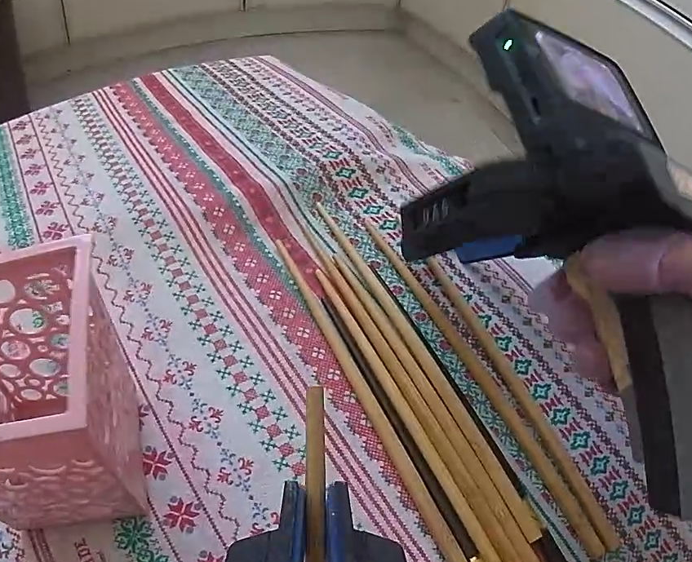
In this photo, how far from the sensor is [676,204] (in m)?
0.130

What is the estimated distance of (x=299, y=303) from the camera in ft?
0.922

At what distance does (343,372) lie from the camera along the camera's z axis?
0.254 m

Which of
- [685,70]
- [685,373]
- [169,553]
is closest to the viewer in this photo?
[685,373]

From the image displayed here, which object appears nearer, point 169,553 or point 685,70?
point 169,553

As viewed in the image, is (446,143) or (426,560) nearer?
(426,560)

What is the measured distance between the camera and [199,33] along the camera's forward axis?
1068mm

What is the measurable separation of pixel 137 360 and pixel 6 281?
0.326ft

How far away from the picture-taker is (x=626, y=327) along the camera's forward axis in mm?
156

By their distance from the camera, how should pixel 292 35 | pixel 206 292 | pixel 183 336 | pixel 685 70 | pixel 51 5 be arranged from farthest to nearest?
pixel 292 35 > pixel 51 5 > pixel 685 70 > pixel 206 292 > pixel 183 336

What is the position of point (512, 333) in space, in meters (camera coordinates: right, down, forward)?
(0.099, 0.028, 0.288)

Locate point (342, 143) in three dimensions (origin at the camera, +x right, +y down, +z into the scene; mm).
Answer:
(-2, -106, 376)

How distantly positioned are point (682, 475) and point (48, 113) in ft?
1.665

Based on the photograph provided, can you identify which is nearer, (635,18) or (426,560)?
(426,560)

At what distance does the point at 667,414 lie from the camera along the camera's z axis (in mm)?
140

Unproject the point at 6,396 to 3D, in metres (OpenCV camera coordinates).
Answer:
(-0.159, 0.048, 0.193)

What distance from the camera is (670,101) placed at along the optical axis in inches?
24.00

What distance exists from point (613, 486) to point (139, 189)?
1.132 feet

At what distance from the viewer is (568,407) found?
25.9 centimetres

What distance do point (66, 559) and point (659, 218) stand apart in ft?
0.872

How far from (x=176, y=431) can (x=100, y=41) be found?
108.2cm

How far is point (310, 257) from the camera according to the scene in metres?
0.306

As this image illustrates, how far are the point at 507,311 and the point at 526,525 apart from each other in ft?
0.441
